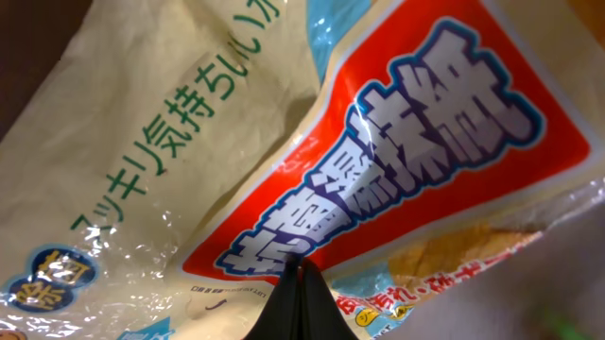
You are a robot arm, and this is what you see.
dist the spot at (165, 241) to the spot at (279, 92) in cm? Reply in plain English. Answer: Roughly 5.7 centimetres.
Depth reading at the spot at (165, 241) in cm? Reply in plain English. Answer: Its depth is about 9.3 centimetres.
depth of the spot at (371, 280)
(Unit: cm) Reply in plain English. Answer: The depth is 10.6 centimetres.
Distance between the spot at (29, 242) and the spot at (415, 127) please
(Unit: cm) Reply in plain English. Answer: That's roughly 10.7 centimetres.
